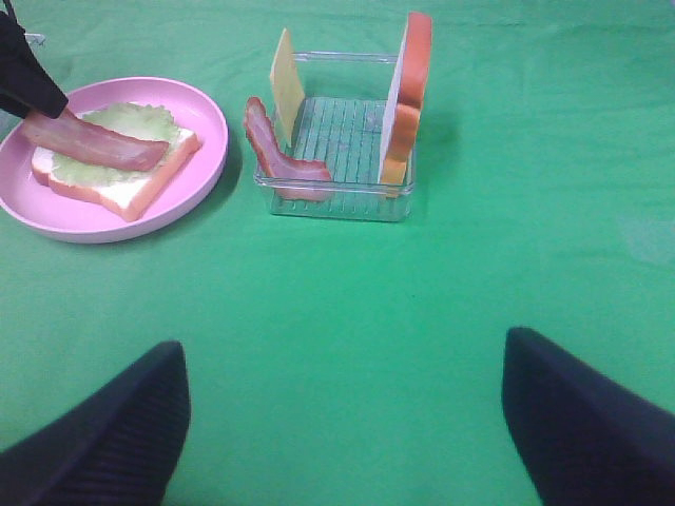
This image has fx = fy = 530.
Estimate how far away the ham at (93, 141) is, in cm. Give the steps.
True size ~ 11.6 cm
Edge pixels: (25, 119), (157, 163)
Size in pixels = sqrt((157 - 25)**2 + (163 - 119)**2) = 139 px
Distance = focal length * true size / size in pixels = 530 * 11.6 / 139 = 44.2 cm
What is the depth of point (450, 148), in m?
0.519
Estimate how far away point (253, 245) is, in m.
0.445
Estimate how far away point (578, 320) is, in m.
0.395
